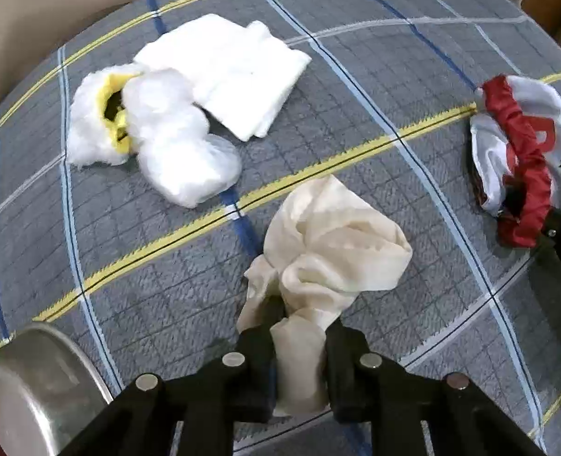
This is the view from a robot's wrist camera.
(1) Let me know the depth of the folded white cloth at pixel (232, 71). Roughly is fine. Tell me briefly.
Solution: 143mm, roughly.
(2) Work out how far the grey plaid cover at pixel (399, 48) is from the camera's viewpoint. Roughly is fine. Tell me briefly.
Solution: 183mm, roughly.
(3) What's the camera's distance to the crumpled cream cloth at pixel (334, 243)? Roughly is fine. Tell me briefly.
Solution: About 105mm.
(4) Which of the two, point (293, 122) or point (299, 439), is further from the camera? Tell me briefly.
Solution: I'd go with point (293, 122).
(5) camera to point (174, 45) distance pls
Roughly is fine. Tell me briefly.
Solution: Looks like 152mm.
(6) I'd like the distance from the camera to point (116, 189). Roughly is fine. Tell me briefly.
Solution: About 153mm from the camera.
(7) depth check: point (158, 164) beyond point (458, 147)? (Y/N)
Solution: N
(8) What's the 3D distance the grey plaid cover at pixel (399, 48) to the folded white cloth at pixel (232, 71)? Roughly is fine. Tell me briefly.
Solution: Roughly 141mm.
